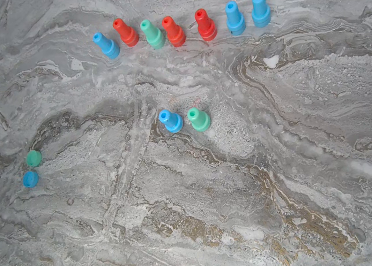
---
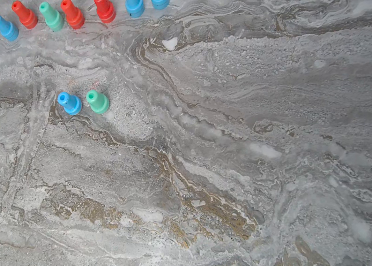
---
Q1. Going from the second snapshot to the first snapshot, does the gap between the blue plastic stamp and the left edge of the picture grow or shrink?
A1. grow

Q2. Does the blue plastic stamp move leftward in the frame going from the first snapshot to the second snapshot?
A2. yes

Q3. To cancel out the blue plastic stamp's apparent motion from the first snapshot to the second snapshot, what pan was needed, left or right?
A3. left

